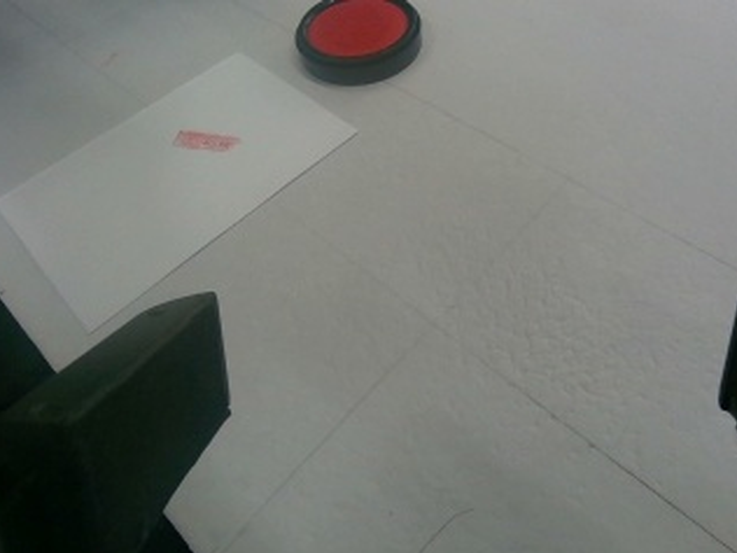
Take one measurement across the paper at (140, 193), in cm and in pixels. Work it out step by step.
True span ≈ 14.7 cm
Edge pixels: (41, 268), (288, 84)
Span in the image = √((288 - 41)² + (268 - 84)²) = 308 px
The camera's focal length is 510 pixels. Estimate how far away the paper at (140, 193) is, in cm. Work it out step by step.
Depth = focal length · true span / span in the image = 510 · 14.7 / 308 = 24.3 cm
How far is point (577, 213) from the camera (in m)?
0.213
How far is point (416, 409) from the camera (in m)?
0.175
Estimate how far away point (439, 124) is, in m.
0.247
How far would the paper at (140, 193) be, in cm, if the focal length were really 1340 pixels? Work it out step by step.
Depth = focal length · true span / span in the image = 1340 · 14.7 / 308 = 64.0 cm
